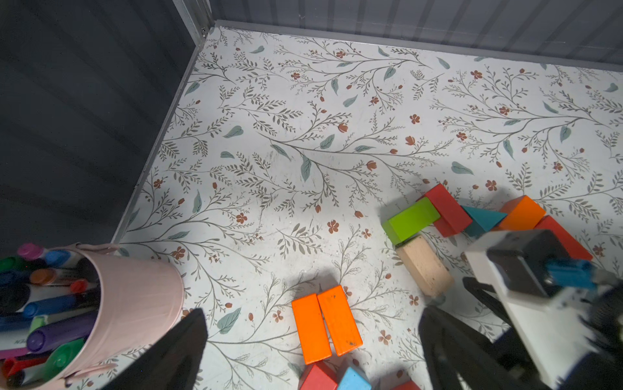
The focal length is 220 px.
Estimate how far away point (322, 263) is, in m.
0.283
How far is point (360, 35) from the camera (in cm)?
41.1
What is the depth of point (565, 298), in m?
0.130
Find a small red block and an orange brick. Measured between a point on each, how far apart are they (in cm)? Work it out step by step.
Small red block: at (316, 371), depth ≈ 22.1 cm
Orange brick: at (332, 299), depth ≈ 24.2 cm
Offset across the image ≈ 6.1 cm
Depth offset = 24.2 − 22.1 = 2.1 cm
Distance = √(offset across the image² + depth offset²) = √(6.1² + 2.1²) = 6.5 cm
